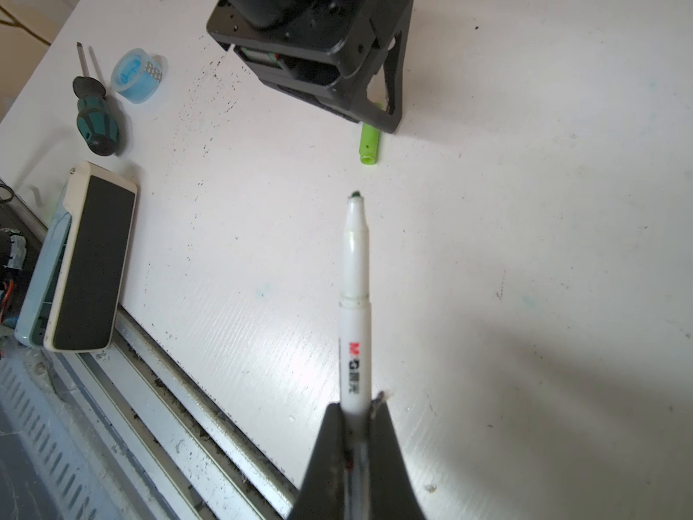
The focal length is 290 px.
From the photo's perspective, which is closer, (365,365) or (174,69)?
(365,365)

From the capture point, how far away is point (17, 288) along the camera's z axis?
0.297 metres

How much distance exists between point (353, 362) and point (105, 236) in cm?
27.4

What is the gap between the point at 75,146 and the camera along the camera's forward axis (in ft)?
1.138

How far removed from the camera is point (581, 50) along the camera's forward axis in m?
0.178

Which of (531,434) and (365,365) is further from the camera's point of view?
(531,434)

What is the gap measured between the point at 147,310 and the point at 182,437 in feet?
0.335

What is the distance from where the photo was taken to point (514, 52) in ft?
0.632

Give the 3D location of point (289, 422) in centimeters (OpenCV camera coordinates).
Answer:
(-3.6, 9.8, 19.1)

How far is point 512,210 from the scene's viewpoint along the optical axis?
0.564 ft

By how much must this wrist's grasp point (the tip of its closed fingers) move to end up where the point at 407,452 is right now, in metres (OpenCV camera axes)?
(0.032, 0.053, 0.069)

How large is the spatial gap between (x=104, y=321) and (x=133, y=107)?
0.731 feet

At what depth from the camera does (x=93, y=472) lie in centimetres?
22.7

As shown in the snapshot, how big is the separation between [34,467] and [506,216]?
400mm

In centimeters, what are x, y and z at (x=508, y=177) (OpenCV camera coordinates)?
(10.1, -4.8, 17.7)

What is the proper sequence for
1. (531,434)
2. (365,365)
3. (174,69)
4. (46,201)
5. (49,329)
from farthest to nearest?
(46,201) → (174,69) → (49,329) → (531,434) → (365,365)

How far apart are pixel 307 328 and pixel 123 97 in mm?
344

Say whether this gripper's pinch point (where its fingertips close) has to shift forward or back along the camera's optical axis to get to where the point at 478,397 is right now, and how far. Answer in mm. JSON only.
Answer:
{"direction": "forward", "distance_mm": 63}

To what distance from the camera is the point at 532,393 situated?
0.151 meters

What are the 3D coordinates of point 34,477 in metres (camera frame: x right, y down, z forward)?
(-0.248, 0.162, 0.245)

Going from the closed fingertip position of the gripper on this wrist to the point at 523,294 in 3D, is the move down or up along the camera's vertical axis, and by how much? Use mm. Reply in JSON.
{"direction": "up", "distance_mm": 30}

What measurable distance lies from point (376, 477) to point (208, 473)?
18.7 cm

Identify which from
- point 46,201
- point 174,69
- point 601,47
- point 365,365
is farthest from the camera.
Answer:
point 46,201

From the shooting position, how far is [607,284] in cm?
14.9

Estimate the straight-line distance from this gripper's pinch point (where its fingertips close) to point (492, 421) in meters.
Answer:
0.101

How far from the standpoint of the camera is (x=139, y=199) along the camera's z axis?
0.946 ft

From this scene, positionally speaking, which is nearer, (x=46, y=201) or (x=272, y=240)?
(x=272, y=240)
